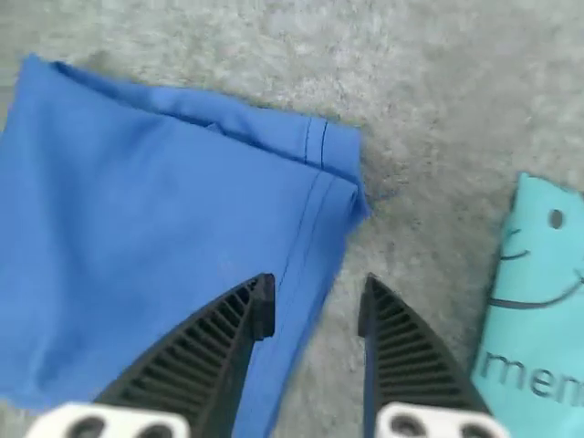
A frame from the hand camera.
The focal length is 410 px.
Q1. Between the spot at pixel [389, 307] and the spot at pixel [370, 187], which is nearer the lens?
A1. The closer one is the spot at pixel [389, 307].

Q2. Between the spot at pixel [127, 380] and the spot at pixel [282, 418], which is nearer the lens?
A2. The closer one is the spot at pixel [127, 380].

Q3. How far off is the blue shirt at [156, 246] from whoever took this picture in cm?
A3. It's 20.4 cm away.

